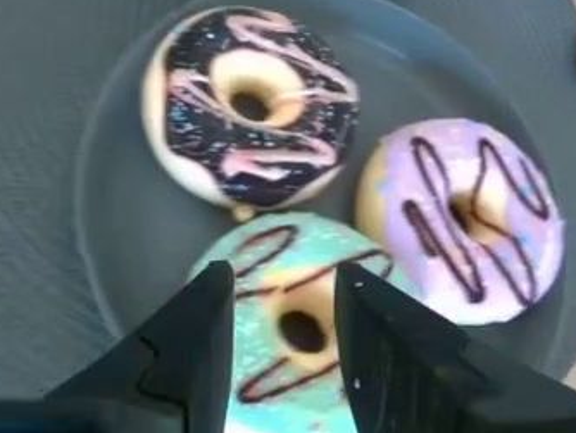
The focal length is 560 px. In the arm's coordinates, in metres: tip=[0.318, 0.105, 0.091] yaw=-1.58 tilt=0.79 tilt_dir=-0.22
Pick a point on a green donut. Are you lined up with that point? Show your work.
Green donut: at (292, 347)
Going straight down, the gripper lands at: (207, 367)
Offset right in the image ≈ 0.020 m
Offset up in the image ≈ 0.002 m
Image right, in the arm's axes = (cos(yaw), sin(yaw)) = (cos(-1.58), sin(-1.58)) = (-0.009, -1.000)
Image up, in the arm's axes = (-sin(yaw), cos(yaw)) = (1.000, -0.009)
Move = offset right × image right + offset up × image up = 0.020 × (-0.009, -1.000) + 0.002 × (1.000, -0.009) = (0.002, -0.020) m
Target = tip + move = (0.318, 0.105) + (0.002, -0.020) = (0.320, 0.085) m
Distance to move = √(0.002² + (-0.020)²) = 0.02010 m
Lined up (within 0.02 m)? 0.02010 ≥ 0.02, so no
